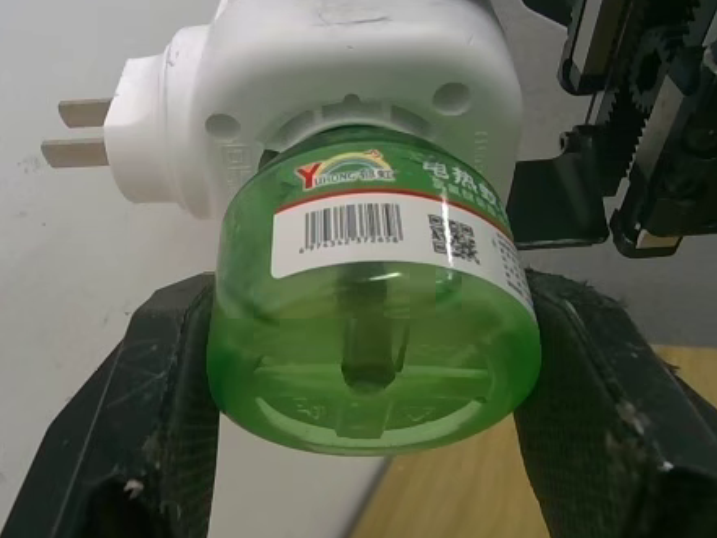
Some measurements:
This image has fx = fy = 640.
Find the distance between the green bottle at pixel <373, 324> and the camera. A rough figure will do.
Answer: Judging by eye, the green bottle at pixel <373, 324> is 7 cm from the camera.
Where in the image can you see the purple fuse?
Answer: This image doesn't seem to have a purple fuse in it.
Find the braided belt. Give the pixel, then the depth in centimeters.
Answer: This photo doesn't show any braided belt.
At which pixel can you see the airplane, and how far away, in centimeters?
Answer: I don't see an airplane.
